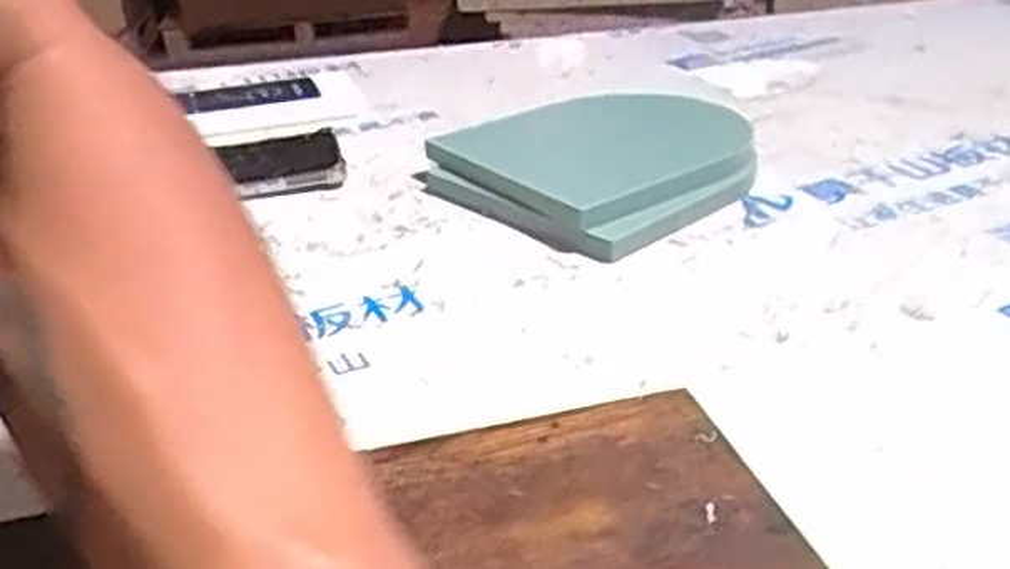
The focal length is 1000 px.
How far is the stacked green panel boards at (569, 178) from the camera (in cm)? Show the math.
Edge pixels: (428, 191), (756, 151)
Real span ~ 19.0 cm
Apparent span = sqrt((756 - 428)**2 + (191 - 151)**2) = 330 px
Depth = focal length * real span / apparent span = 1000 * 19.0 / 330 = 57.6 cm
